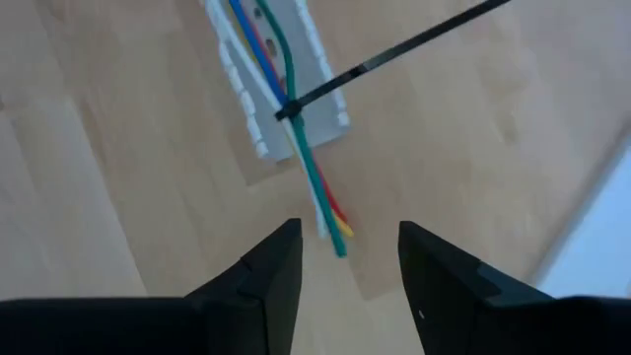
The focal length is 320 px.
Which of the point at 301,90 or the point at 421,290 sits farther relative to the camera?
the point at 301,90

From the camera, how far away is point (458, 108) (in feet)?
0.703

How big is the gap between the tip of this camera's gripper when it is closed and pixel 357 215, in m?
0.100

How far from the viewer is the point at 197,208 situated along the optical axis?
0.210m

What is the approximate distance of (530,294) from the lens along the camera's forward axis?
0.059 metres

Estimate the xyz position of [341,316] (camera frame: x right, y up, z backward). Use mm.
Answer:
(16, -87, -201)

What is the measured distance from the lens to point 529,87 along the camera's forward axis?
215 mm

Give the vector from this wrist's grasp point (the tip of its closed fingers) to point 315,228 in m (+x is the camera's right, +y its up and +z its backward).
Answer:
(-0.011, -0.013, -0.098)

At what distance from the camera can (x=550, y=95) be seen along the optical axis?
0.214m

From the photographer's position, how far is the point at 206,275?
205 millimetres

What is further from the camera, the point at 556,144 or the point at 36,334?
the point at 556,144

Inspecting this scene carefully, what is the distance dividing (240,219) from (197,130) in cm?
6.6

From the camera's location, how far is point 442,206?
20.8 cm

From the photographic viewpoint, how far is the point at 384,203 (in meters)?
0.208

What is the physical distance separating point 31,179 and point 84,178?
0.115 ft

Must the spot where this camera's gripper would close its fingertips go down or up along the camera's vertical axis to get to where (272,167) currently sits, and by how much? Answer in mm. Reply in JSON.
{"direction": "up", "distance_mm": 26}

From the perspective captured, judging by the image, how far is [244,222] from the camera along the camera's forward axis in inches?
8.20

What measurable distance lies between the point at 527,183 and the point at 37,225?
32.3 cm

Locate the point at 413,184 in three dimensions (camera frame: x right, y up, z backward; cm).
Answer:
(6.4, -0.4, -20.9)

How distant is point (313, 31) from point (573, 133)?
0.617ft

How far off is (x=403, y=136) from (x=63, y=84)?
233 millimetres

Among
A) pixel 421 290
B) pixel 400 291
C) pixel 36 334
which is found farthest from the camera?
pixel 400 291

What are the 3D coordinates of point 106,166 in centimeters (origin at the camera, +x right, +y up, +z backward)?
(-14.0, 0.8, -21.2)

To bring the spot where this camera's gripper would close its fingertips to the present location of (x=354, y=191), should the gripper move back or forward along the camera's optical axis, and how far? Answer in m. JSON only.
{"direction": "forward", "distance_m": 0.100}

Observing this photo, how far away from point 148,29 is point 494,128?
0.247 metres

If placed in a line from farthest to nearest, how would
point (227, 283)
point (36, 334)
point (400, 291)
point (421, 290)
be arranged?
point (400, 291) > point (421, 290) > point (227, 283) > point (36, 334)

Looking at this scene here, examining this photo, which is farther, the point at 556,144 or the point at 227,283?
the point at 556,144
